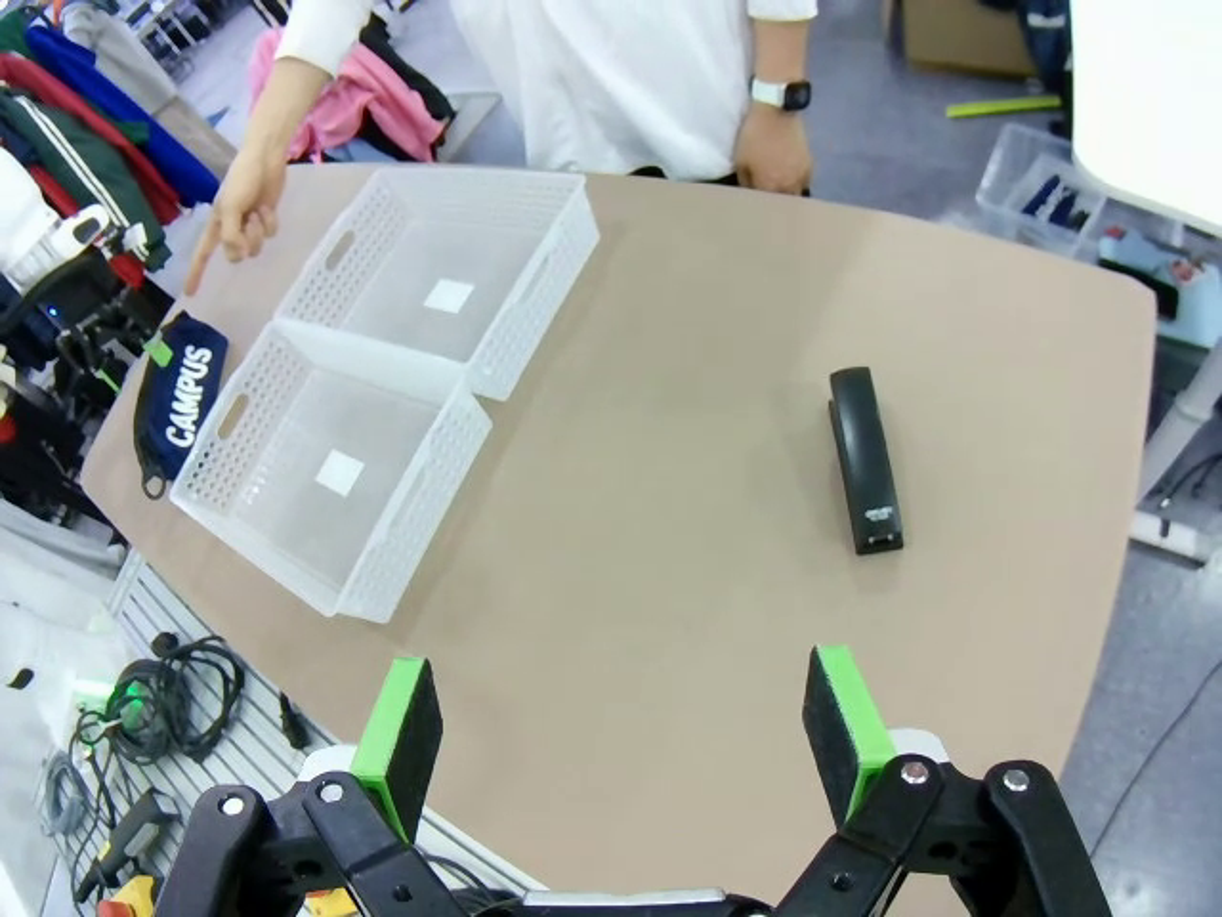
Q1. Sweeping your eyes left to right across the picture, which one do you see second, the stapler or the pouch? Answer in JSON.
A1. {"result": "the stapler"}

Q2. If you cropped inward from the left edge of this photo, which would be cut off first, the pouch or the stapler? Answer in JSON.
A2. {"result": "the pouch"}

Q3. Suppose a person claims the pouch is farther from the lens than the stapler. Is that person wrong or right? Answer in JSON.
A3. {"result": "right"}

